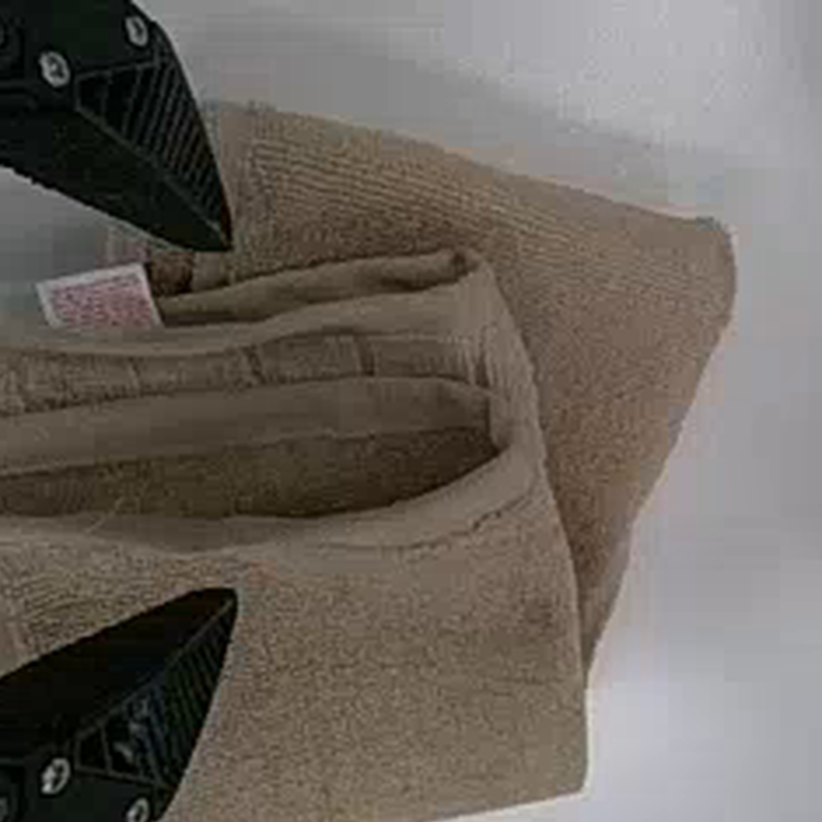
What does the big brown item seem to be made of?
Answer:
It seems to be made of terry cloth.
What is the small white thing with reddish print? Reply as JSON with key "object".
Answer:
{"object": "tag"}
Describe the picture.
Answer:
A folded brown towel with a small label lies on a pale surface between two black gripper fingers.
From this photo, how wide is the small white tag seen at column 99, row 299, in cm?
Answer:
Approx. 1.4 centimetres
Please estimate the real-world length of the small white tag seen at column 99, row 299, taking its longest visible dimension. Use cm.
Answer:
Approx. 2.7 centimetres
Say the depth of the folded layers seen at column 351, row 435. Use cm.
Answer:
Approx. 22.1 centimetres
